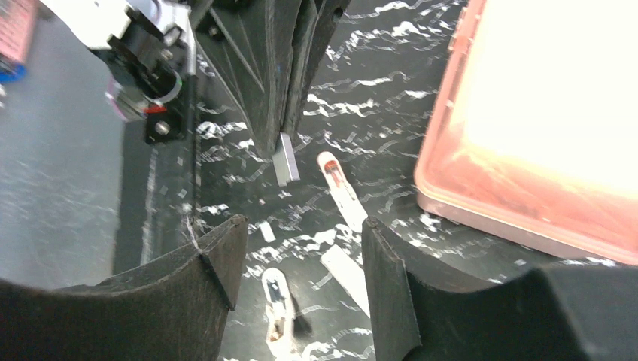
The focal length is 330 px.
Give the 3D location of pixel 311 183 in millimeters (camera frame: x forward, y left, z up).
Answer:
(464, 11, 0)

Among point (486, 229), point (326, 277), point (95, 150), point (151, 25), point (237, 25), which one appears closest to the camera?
point (237, 25)

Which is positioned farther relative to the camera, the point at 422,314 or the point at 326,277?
the point at 326,277

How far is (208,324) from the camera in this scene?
95mm

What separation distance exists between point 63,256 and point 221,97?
1.121 feet

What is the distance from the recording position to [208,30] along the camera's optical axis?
17.5 cm

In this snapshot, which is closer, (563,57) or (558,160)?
(558,160)

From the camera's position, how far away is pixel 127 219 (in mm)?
489

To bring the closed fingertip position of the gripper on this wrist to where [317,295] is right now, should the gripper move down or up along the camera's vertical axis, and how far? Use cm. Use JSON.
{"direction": "down", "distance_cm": 12.5}

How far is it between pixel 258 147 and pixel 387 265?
11.6 cm

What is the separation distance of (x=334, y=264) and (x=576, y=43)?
1.030 feet

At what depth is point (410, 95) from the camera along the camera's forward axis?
48.7 cm

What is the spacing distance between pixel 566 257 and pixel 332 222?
273mm

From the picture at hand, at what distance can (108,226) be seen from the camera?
19.31 inches

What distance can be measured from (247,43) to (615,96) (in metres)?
0.250

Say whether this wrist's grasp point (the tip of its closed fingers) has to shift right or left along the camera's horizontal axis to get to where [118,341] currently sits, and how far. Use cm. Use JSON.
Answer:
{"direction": "left", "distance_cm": 2.7}

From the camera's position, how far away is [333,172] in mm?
411

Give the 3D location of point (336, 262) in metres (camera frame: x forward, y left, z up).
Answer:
(0.403, -0.021, -0.098)

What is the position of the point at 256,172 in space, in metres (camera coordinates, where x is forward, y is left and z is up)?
(0.483, 0.094, 0.017)

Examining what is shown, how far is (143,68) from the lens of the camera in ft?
1.496

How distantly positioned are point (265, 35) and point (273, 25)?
1.2 cm

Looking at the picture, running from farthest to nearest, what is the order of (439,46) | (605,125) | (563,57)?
(439,46) > (563,57) > (605,125)

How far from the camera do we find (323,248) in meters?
0.432

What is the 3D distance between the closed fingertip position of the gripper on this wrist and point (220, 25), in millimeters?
107

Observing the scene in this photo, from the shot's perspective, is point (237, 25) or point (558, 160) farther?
point (558, 160)

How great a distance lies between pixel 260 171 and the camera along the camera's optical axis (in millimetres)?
483

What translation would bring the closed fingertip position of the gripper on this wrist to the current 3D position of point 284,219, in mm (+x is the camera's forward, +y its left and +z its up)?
(304, 40, -33)
